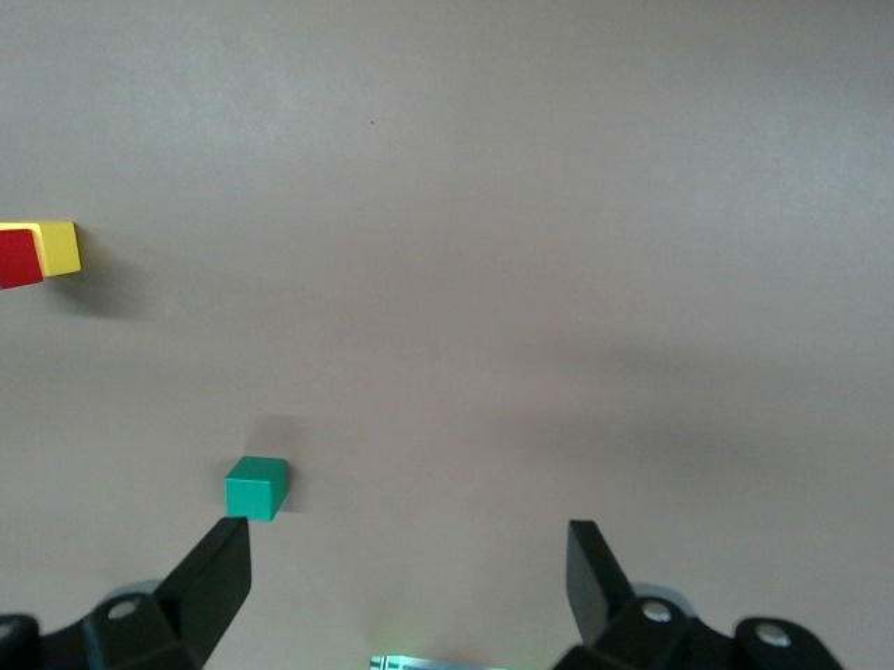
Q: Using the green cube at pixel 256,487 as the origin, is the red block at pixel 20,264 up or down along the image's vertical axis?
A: up
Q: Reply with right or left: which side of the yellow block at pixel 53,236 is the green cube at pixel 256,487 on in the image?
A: right
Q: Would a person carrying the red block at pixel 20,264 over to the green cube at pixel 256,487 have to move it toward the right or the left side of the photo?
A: right
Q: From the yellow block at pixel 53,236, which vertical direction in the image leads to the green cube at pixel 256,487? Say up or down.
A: down
